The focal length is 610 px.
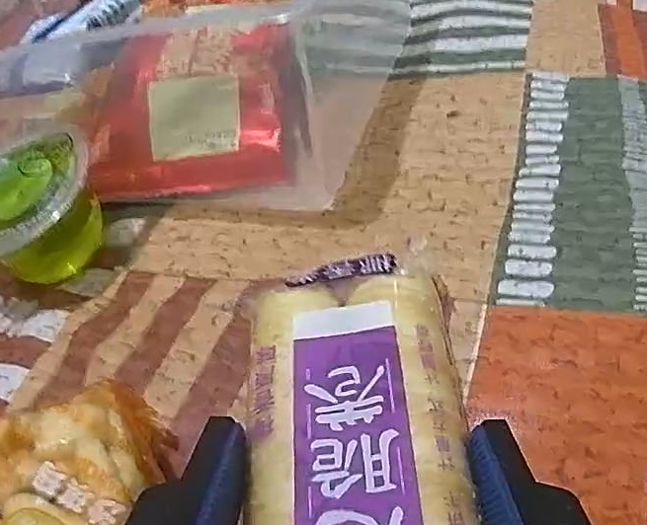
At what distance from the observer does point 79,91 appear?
0.188m

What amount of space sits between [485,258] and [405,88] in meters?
0.107

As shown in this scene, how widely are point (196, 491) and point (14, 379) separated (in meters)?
0.106

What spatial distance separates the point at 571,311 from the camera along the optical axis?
14.5 centimetres

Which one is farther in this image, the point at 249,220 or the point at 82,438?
the point at 249,220

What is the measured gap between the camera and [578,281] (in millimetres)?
151

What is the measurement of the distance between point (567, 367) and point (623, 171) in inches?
3.35

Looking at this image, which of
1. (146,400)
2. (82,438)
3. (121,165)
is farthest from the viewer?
(121,165)

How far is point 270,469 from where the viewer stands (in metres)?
0.106

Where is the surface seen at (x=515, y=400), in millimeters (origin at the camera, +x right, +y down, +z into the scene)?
(44, 31, 133)

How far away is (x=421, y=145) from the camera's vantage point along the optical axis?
0.708 ft

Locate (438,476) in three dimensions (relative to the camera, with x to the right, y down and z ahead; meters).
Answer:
(0.019, 0.037, 0.099)

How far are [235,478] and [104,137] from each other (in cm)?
14.3

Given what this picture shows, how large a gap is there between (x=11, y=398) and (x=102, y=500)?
0.253 feet

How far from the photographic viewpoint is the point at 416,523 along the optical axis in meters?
0.091

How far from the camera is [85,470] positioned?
0.110 meters

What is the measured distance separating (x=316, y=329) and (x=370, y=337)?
0.040ft

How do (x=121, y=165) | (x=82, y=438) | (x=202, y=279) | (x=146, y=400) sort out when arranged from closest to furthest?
1. (x=82, y=438)
2. (x=146, y=400)
3. (x=202, y=279)
4. (x=121, y=165)

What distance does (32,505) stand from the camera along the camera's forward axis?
10.3 cm

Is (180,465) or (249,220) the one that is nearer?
(180,465)

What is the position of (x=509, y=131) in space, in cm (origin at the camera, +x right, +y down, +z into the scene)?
(6.7, -4.8, 21.0)

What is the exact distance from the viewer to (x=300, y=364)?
123 mm

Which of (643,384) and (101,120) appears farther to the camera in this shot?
(101,120)
